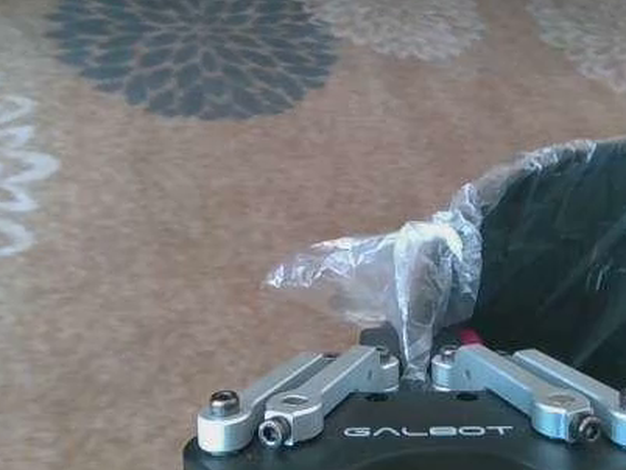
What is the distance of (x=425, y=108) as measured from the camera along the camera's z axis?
32.60 inches

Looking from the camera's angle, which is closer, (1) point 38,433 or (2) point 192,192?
(1) point 38,433

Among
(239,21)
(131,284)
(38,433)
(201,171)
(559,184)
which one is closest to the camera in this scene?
(559,184)

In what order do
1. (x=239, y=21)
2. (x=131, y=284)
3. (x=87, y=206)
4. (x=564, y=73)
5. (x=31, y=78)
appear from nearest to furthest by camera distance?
(x=131, y=284) < (x=87, y=206) < (x=31, y=78) < (x=239, y=21) < (x=564, y=73)

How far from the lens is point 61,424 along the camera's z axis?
488 millimetres

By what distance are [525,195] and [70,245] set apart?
1.558 feet

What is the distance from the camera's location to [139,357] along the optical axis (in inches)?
20.94

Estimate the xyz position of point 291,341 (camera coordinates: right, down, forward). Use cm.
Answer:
(-1.8, 9.5, 56.4)

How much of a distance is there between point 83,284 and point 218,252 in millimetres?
122

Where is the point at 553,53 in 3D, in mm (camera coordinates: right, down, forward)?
(410, -309, 996)

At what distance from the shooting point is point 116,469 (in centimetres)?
47.4

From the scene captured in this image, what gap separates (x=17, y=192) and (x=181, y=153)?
16.4 centimetres

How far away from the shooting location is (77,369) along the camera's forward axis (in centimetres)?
51.7

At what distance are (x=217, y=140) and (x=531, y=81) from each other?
0.515 metres

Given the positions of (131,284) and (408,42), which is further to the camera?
(408,42)

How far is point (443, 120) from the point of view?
0.816 meters

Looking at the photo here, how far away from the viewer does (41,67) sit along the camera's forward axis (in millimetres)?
738

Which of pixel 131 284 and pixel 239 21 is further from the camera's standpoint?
pixel 239 21

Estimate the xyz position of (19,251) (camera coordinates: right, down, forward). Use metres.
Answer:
(-0.260, 0.014, 0.577)

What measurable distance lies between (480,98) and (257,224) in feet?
1.370

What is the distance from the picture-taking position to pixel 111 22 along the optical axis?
0.819 metres

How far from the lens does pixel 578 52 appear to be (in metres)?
1.016

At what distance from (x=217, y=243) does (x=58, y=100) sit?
262 mm
